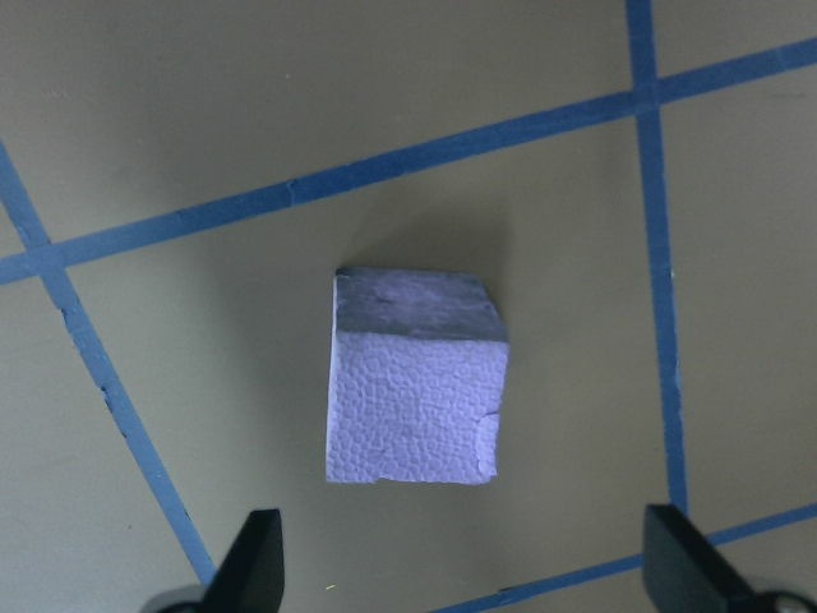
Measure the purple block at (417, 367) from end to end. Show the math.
Real span ≈ 8.2 cm
Opposite edges: (412, 481), (423, 271)
Apparent span = √((423 - 412)² + (481 - 271)²) = 210 px
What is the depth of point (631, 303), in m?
0.259
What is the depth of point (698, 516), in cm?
31.0
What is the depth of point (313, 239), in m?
0.233
